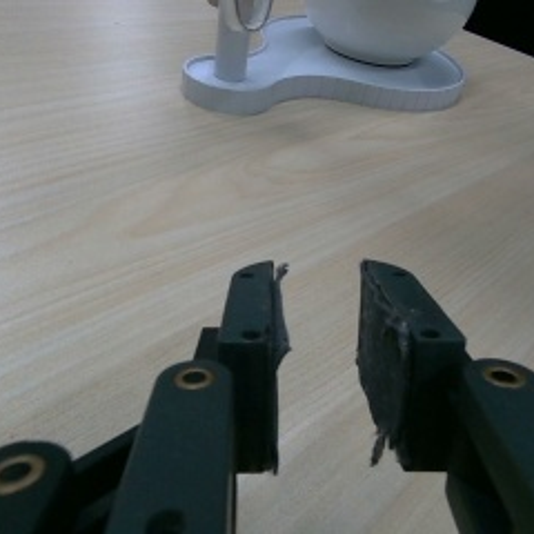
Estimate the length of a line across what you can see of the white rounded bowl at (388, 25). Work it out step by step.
Real span ≈ 10.2 cm
Opposite edges: (319, 33), (459, 33)
Apparent span = 459 − 319 = 140 px
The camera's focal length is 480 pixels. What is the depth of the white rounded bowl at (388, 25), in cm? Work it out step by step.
Distance from the camera = focal length × real span ÷ apparent span = 480 × 10.2 ÷ 140 = 35.0 cm
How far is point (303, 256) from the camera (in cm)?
20.3
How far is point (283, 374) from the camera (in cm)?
15.6
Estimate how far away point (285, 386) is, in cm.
15.3
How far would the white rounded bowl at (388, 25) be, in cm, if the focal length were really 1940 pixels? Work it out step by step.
Distance from the camera = focal length × real span ÷ apparent span = 1940 × 10.2 ÷ 140 = 141.3 cm
